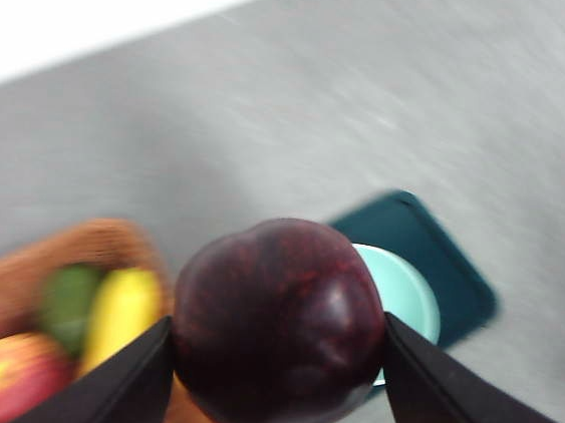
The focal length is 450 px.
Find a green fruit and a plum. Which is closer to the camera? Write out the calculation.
Green fruit: pixel (70, 303), depth ≈ 36.7 cm
Plum: pixel (278, 322), depth ≈ 9.8 cm
Compare the depths: 9.8 < 36.7
Closer: plum
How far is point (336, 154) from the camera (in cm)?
52.0
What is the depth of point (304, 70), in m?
0.576
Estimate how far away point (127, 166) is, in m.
0.499
